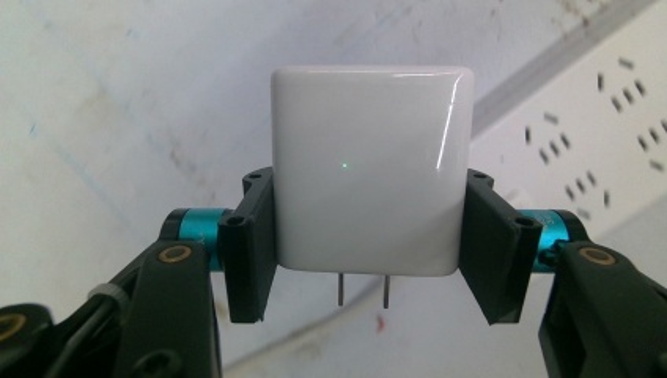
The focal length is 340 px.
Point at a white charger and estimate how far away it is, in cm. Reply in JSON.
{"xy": [372, 122], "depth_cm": 8.5}
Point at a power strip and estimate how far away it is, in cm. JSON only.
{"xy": [570, 153], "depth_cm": 17.6}
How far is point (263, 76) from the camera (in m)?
0.206
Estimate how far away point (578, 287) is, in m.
0.062
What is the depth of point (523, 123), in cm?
17.5
